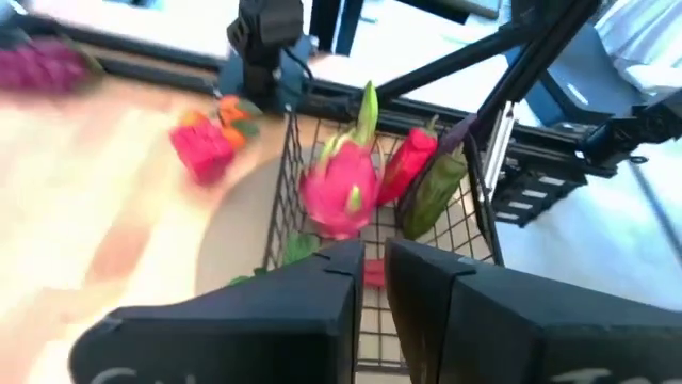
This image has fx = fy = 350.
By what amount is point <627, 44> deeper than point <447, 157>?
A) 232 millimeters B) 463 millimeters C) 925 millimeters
C
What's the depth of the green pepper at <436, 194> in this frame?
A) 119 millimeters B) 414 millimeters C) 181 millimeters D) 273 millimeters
B
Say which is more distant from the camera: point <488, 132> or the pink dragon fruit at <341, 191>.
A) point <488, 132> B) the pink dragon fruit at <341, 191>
A
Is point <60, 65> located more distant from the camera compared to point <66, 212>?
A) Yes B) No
A
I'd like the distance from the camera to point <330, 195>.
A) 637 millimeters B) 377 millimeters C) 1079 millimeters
B
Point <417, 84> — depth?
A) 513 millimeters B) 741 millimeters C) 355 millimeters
A
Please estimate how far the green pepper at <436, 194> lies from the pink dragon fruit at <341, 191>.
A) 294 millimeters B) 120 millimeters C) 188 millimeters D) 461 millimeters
B
